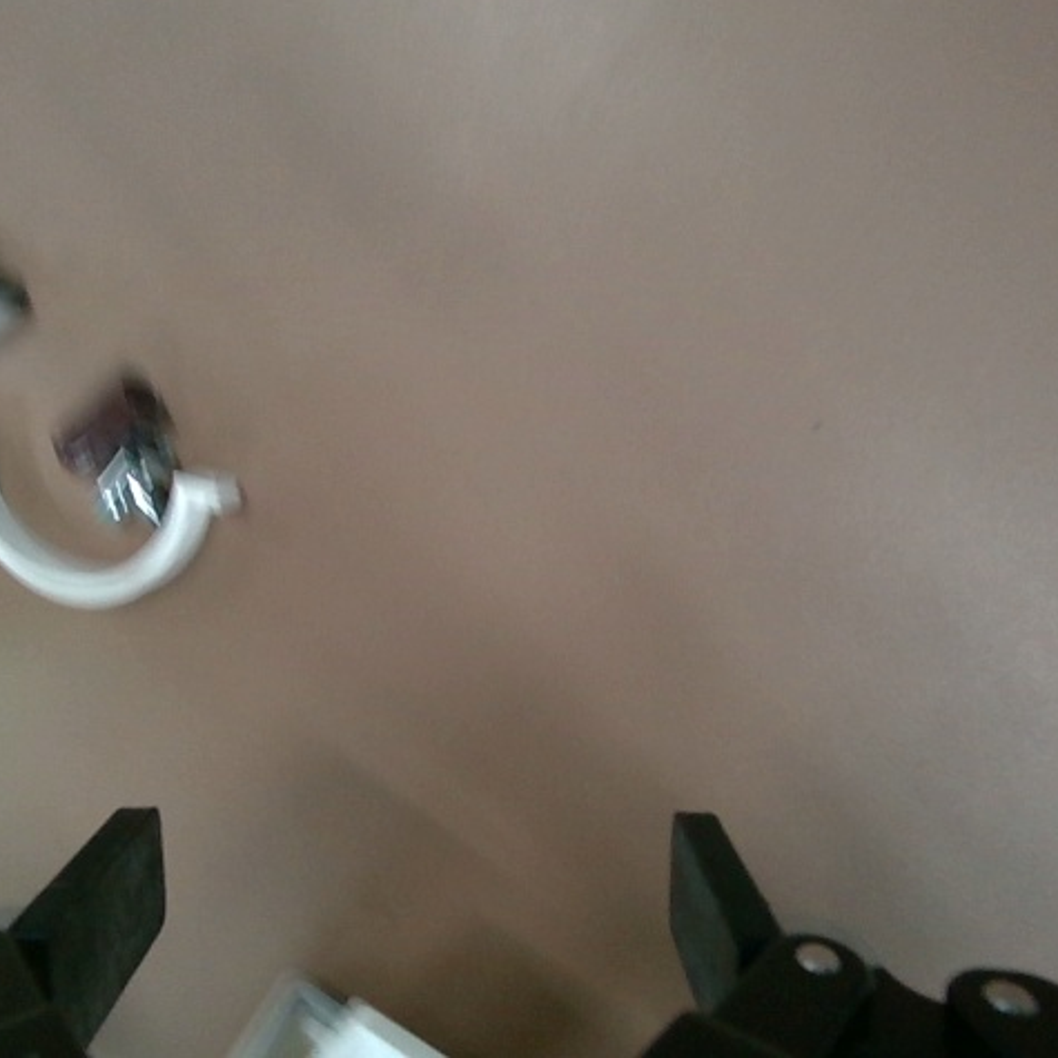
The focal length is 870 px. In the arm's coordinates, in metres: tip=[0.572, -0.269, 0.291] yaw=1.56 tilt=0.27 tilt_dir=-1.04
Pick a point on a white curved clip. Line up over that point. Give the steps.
White curved clip: at (70, 580)
Spot straight below the gripper: (583, 525)
Gap right in the picture ≈ -0.304 m
Gap up in the picture ≈ -0.042 m
Picture right, in the arm's axes = (cos(yaw), sin(yaw)) = (cos(1.56), sin(1.56)) = (0.011, 1.000)
Picture up, in the arm's axes = (-sin(yaw), cos(yaw)) = (-1.000, 0.011)
Move = gap right * picture right + gap up * picture up = -0.304 * (0.011, 1.000) + (-0.042) * (-1.000, 0.011) = (0.039, -0.304) m
Target = tip + move = (0.572, -0.269) + (0.039, -0.304) = (0.611, -0.573) m
Length of the move = sqrt(0.039^2 + (-0.304)^2) = 0.306 m
Lined up before moving (within 0.02 m)? 0.306 >= 0.02, so no
